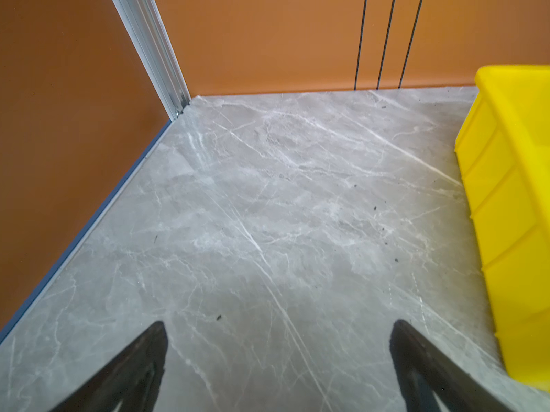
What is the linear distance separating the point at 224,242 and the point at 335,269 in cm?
10.4

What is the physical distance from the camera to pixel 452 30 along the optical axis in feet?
1.057

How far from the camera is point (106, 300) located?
0.204m

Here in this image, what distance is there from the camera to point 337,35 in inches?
13.92

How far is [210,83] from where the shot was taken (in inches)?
17.68

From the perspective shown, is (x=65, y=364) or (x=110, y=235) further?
(x=110, y=235)

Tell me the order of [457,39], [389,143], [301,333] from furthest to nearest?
[457,39] → [389,143] → [301,333]

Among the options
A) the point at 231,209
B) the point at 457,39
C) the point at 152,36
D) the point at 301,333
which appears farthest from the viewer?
the point at 152,36

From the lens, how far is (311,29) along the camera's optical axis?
356mm

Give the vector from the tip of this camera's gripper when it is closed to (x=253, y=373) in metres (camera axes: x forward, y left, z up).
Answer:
(0.061, 0.016, -0.054)

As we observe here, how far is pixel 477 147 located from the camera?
7.81 inches

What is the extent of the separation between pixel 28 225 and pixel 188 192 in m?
0.168

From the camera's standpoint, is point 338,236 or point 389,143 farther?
point 389,143

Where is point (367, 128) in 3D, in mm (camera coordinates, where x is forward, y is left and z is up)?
(301, -123, 96)

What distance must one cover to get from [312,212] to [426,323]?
0.400ft

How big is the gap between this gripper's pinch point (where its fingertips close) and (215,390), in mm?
95

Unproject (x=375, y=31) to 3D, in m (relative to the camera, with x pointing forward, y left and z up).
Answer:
(0.340, -0.152, 0.247)

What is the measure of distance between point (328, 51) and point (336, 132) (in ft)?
0.525

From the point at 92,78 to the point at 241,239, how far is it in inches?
11.84

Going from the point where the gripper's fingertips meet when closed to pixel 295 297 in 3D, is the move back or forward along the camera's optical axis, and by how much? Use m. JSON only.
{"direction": "forward", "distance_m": 0.087}

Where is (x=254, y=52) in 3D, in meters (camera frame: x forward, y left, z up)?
(0.395, 0.035, 0.246)

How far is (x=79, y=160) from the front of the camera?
306 mm

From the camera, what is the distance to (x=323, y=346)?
0.520 ft

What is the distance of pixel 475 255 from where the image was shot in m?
0.178

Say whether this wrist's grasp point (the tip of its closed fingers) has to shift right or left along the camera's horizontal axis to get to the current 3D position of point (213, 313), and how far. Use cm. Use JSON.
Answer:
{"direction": "left", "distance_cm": 5.0}

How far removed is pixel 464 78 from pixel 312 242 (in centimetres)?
38.5

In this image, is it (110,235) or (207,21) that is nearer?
(110,235)
